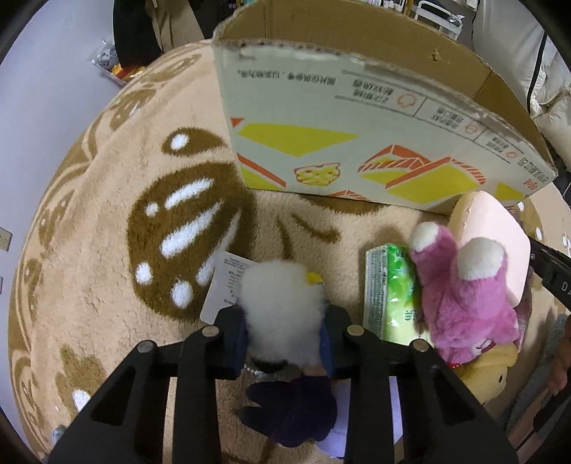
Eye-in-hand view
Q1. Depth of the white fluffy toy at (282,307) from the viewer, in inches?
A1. That's 3 inches.

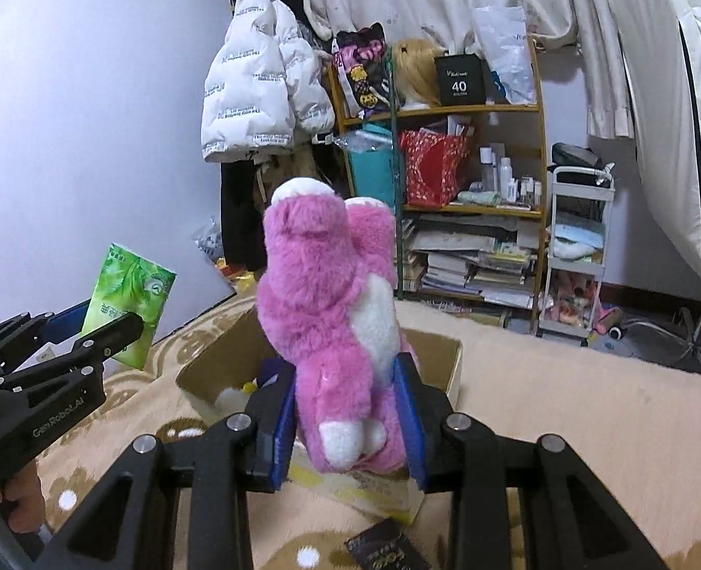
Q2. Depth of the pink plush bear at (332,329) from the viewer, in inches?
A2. That's 4 inches.

